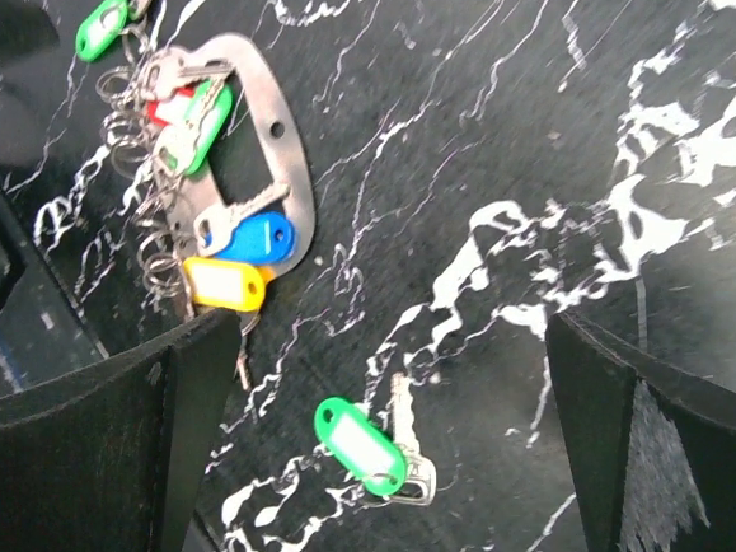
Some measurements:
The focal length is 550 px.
The green-tagged key located at (218, 113) lies at roughly 25.8 cm from the camera.
The estimate for the length of the green tag located at (360, 447) is 4.9 cm.
The real-world width of the blue tag located at (262, 238) is close to 2.2 cm.
Measured from the camera, the green tag located at (360, 447) is 22.8 cm away.
